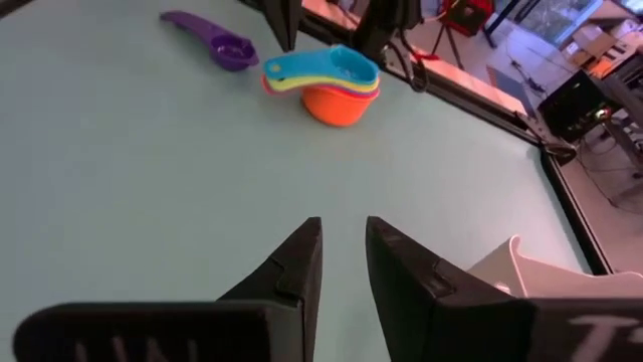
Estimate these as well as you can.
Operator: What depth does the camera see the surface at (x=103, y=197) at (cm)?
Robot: That's 24.3 cm.
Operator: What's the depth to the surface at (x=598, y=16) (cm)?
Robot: 379.5 cm or so.
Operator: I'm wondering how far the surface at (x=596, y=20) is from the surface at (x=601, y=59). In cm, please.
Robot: Somewhere around 54.3 cm.
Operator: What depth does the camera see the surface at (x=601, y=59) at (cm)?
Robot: About 367.3 cm from the camera.
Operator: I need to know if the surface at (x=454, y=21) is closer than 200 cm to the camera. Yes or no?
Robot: No
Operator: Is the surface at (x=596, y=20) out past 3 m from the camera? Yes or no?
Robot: Yes
